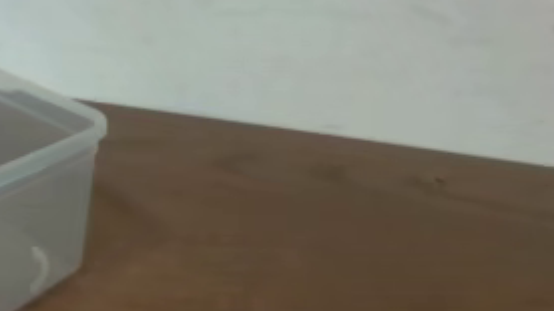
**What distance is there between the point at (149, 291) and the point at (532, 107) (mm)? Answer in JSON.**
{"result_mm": 418}

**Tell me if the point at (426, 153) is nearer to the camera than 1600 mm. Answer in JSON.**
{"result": true}

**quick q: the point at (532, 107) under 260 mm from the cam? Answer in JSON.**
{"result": false}

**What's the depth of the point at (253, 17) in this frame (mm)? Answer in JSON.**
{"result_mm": 579}

